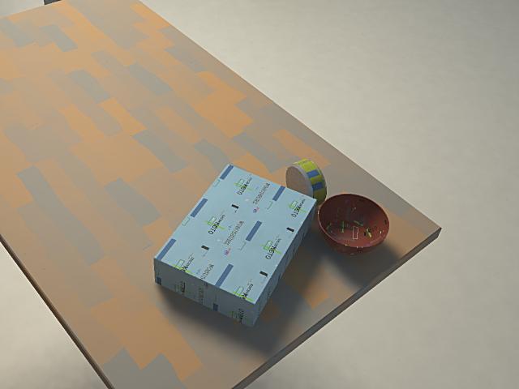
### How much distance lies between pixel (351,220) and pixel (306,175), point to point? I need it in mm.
116 millimetres.

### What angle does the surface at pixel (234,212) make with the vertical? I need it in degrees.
90 degrees.

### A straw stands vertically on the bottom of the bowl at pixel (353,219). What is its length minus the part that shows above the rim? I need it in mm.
45 millimetres.

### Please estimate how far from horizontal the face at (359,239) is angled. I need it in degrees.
0 degrees.

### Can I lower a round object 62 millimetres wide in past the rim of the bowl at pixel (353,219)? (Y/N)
Y.

